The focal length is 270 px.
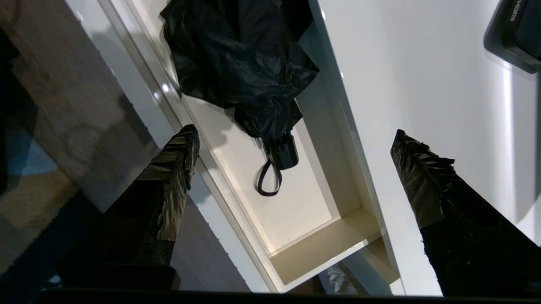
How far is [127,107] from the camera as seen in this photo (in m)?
0.585

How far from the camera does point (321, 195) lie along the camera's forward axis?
43.7cm

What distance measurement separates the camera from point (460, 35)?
26.5 cm

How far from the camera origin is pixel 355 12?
0.228 meters

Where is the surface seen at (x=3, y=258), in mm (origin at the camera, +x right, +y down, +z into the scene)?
(-583, 230, 584)

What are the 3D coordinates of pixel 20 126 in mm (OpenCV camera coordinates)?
(-500, -51, 533)

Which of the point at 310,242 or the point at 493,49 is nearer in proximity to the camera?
the point at 493,49

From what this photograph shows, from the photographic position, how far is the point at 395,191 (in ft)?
1.017

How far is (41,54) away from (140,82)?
468 mm

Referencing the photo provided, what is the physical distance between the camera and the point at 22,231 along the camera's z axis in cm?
58.2

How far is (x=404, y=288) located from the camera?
376 mm

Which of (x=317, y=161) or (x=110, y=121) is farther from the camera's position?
(x=110, y=121)

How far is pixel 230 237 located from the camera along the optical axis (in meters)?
0.281

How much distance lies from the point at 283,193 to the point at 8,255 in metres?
0.636

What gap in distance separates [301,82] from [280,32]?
0.050 metres

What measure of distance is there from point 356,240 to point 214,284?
0.555 m

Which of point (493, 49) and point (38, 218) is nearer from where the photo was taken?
point (493, 49)

